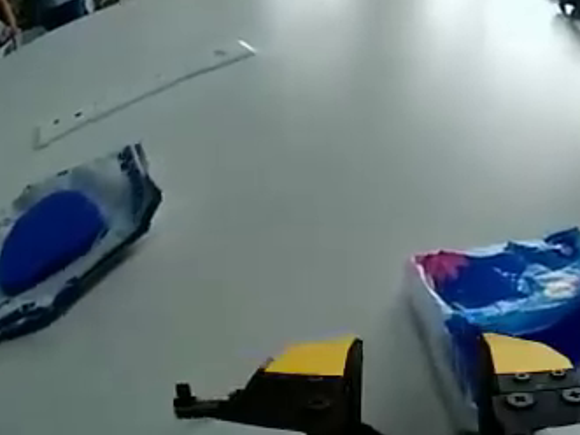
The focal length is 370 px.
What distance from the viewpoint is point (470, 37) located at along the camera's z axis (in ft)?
1.498

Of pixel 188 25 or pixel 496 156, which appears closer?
pixel 496 156

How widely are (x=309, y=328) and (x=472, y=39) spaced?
483 millimetres

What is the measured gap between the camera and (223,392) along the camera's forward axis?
0.177m

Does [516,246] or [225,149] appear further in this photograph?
[225,149]

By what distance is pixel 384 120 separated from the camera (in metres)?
0.319

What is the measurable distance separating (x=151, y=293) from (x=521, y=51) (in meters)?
0.551

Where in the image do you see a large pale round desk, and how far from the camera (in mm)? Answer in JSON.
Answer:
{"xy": [389, 102], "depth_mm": 338}

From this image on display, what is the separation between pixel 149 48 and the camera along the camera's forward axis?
49.1 centimetres

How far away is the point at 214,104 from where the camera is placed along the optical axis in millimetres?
358

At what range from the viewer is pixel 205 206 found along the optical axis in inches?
10.42

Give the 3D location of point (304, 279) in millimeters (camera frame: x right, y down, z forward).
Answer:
(7, 36, 217)

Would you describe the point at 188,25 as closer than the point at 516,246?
No

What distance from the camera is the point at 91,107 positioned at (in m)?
0.387

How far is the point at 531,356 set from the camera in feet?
0.264

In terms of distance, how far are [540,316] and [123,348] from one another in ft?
0.745

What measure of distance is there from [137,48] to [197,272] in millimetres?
435

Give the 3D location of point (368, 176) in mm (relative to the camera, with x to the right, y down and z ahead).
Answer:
(59, -31, 271)
